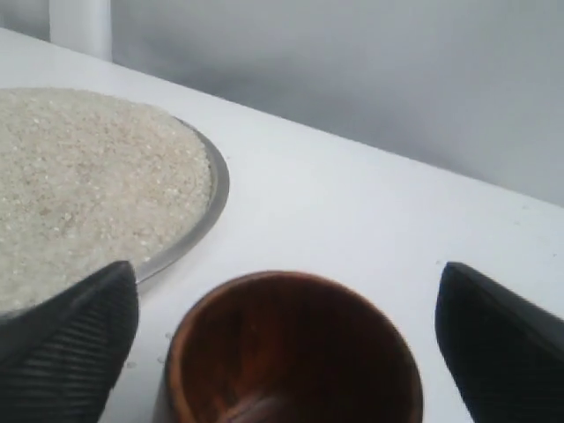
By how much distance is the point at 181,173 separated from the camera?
0.277m

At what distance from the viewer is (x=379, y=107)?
460 mm

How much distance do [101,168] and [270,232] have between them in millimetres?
116

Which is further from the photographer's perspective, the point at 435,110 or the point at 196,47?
the point at 196,47

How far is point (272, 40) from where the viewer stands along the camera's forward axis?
490 mm

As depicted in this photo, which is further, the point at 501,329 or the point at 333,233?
the point at 333,233

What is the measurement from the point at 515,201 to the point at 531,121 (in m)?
0.072

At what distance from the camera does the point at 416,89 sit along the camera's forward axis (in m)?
0.432

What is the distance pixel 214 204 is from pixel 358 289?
9.9cm

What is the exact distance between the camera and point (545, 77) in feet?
1.217

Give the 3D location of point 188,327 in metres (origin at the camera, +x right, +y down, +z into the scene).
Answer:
(-0.026, 0.038, 0.122)

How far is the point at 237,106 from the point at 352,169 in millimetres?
157

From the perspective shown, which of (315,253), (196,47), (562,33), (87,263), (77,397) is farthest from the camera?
(196,47)

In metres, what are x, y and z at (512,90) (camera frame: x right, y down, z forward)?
(0.204, -0.092, 0.388)

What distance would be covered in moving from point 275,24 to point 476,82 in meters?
0.218

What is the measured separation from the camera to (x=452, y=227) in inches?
13.23

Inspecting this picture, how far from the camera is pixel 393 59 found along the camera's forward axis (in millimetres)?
433

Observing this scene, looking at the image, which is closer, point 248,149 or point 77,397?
point 77,397

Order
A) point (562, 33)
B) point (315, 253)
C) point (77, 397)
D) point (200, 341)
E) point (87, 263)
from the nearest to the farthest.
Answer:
point (77, 397) < point (200, 341) < point (87, 263) < point (315, 253) < point (562, 33)

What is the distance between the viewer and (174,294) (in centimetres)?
23.3

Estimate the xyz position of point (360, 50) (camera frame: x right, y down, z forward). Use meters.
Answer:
(0.081, -0.147, 0.447)

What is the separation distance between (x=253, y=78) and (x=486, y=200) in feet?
0.962

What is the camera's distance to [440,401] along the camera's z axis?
0.206m
